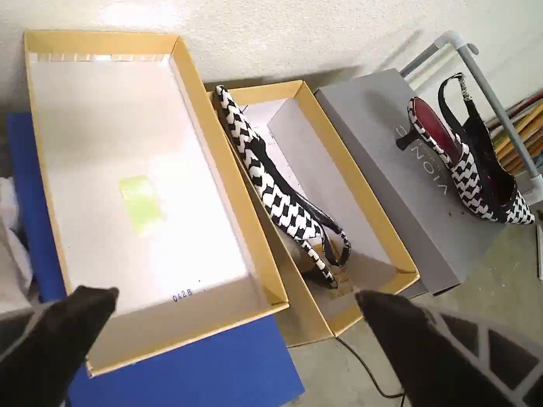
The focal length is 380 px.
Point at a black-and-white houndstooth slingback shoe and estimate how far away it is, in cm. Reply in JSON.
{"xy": [302, 221], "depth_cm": 38.9}
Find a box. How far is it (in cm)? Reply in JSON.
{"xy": [150, 208], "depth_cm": 31.1}
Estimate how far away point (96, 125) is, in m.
0.326
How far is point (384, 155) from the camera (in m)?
0.441
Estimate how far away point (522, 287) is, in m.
2.241
